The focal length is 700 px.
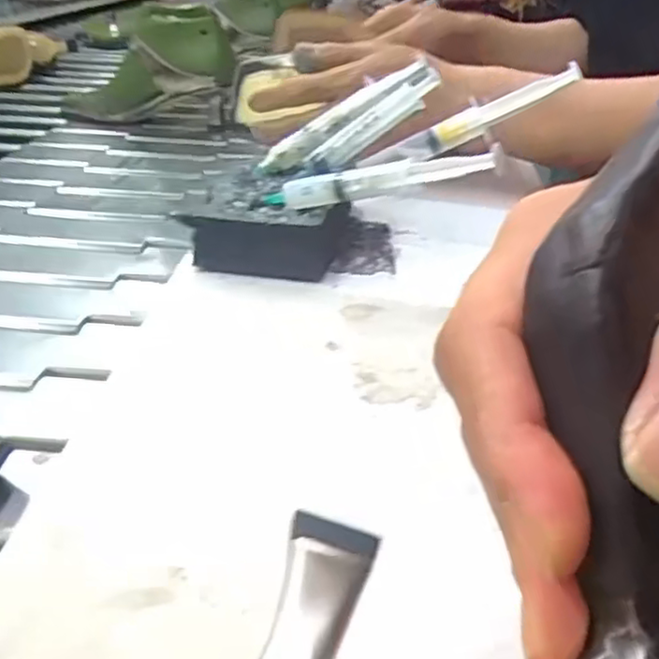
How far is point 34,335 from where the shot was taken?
0.44 metres

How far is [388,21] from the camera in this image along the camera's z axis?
0.77 m

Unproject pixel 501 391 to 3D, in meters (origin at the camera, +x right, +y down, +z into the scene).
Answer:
(0.034, 0.012, 0.138)

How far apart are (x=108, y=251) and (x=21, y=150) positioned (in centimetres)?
35.1

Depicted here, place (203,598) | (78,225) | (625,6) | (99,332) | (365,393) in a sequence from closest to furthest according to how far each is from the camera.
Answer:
(203,598), (365,393), (99,332), (78,225), (625,6)

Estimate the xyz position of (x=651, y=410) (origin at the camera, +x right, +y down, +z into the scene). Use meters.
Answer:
(0.056, 0.014, 0.123)

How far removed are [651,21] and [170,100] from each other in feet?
1.91

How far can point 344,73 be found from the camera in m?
0.52

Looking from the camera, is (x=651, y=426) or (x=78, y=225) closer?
(x=651, y=426)

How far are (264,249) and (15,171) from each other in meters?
0.46

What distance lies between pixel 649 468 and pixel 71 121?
906 mm

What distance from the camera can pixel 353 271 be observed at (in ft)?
1.35

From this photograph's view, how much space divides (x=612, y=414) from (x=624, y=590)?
32 millimetres

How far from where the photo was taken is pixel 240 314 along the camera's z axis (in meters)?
0.38

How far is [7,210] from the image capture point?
2.056 feet

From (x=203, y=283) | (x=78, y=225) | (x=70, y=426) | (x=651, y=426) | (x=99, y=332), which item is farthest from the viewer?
(x=78, y=225)

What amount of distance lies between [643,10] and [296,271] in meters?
0.61

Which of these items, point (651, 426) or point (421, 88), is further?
point (421, 88)

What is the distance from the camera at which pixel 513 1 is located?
2.21 meters

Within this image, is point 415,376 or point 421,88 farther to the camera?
point 421,88

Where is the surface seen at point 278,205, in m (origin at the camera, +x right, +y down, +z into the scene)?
(-0.030, -0.073, 0.417)

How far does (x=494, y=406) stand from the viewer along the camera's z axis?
13.7cm

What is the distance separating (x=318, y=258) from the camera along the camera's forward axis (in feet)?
1.36
